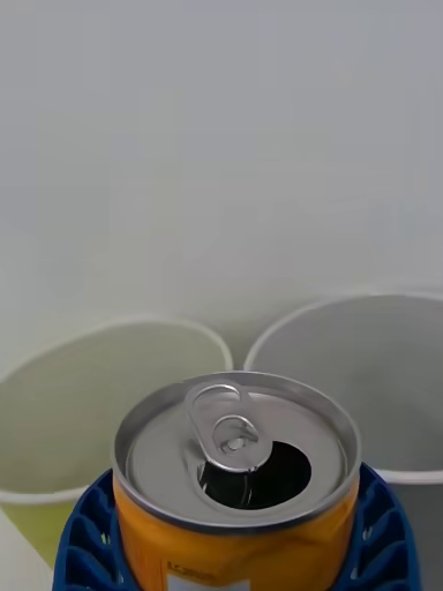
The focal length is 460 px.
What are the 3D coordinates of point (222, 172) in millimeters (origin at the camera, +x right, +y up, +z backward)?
(1, 97, -363)

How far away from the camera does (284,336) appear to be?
379 millimetres

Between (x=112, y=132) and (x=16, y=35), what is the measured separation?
0.303ft

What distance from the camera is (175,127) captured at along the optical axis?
0.352m

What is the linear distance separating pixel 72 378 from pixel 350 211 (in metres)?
0.291

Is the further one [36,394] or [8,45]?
[36,394]

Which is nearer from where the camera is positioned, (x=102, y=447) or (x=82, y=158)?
(x=82, y=158)

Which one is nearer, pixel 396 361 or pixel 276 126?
pixel 276 126

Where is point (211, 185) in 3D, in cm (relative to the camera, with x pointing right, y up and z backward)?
(-0.8, 8.8, -36.8)

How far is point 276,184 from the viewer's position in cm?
36.3

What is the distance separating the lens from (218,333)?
43.3 centimetres

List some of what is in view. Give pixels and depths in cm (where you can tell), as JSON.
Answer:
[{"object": "gray bin", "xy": [425, 425], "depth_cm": 40.9}, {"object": "light green bin", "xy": [43, 436], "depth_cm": 40.3}, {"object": "can", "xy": [240, 517]}]

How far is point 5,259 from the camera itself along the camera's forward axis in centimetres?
41.4

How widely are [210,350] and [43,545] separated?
0.608 ft

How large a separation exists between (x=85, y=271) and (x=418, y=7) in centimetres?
32.6

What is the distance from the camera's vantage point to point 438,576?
0.926ft

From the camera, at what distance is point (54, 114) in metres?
0.357

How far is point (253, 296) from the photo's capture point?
412 millimetres
